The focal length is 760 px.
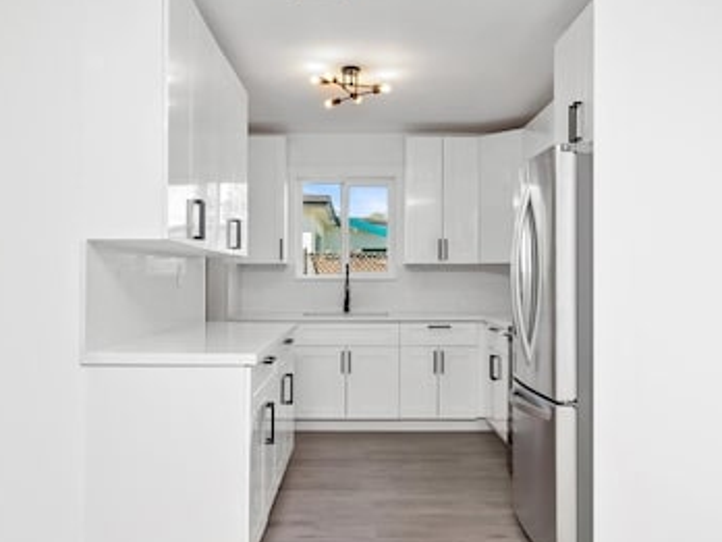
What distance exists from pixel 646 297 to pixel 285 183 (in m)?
3.83

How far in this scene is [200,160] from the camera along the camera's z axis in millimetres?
3295

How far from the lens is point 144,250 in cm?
337

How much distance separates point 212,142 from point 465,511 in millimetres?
2163

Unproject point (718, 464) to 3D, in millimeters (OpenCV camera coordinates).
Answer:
(1340, 722, 2828)

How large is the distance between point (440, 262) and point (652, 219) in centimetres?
332

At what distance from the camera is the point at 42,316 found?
273 cm

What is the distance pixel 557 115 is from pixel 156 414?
2.14 metres

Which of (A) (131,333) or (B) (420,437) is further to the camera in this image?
(B) (420,437)

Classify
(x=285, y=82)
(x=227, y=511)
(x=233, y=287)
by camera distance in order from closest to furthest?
(x=227, y=511), (x=285, y=82), (x=233, y=287)

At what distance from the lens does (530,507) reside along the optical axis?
326 cm

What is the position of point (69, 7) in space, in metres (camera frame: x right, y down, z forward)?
(-1.04, -0.94, 2.75)

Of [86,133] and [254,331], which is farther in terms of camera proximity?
[254,331]

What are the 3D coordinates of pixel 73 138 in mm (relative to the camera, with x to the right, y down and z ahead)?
(-1028, -475, 2750)

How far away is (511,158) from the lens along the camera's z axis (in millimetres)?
6029

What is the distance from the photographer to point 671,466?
2.83 metres

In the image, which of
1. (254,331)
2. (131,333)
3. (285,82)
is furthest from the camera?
(285,82)

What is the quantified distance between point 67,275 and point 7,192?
369 millimetres

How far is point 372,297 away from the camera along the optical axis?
21.4ft

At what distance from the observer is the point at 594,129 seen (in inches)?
114

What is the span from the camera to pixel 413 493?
4.09 m

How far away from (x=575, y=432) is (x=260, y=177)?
3.87 m

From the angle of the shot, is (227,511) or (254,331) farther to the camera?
(254,331)
